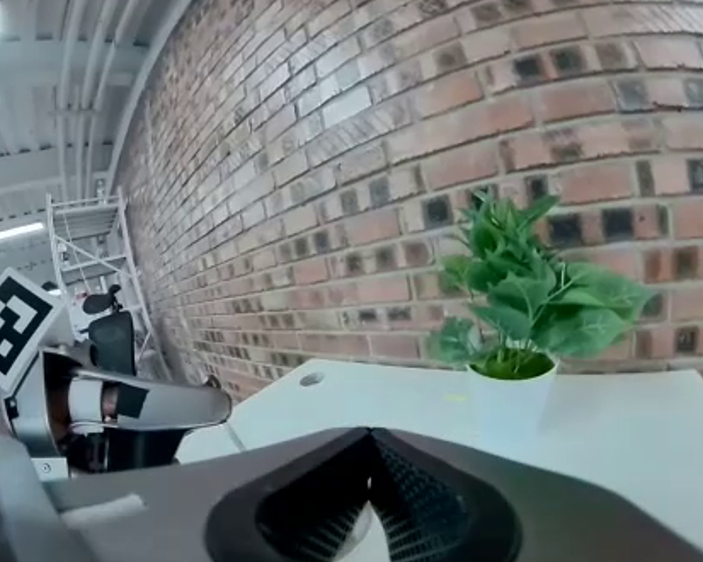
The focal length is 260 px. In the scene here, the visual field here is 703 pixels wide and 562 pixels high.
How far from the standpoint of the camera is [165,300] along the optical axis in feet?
4.560

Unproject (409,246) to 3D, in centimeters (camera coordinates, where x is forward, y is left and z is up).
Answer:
(43.7, -9.9, 6.1)

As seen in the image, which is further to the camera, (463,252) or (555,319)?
(463,252)

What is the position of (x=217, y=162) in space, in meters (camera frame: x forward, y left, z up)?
(0.744, 0.424, 0.375)

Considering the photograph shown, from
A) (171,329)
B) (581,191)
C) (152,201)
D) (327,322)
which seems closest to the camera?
(581,191)

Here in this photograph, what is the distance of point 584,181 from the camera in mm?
260

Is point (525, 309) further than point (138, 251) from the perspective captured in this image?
No

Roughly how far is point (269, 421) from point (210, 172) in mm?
777

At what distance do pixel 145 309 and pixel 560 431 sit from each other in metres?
2.417

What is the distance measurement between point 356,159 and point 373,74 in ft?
0.527

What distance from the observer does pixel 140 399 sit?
4.80 inches

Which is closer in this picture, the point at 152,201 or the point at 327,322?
the point at 327,322

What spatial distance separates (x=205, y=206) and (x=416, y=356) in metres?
0.841

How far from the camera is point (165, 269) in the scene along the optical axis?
1.262 meters

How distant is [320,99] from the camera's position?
478mm

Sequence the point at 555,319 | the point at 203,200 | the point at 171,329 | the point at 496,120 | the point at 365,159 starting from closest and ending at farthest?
the point at 555,319, the point at 496,120, the point at 365,159, the point at 203,200, the point at 171,329

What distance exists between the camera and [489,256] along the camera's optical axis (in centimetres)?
21.2

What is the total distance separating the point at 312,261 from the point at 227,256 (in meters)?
0.390

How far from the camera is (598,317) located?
0.168 metres

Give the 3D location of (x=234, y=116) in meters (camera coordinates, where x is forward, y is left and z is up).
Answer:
(0.655, 0.340, 0.473)

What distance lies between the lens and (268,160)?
1.975 feet

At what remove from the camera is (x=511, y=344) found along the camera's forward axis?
25.6cm

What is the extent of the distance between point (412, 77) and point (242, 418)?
0.677 meters
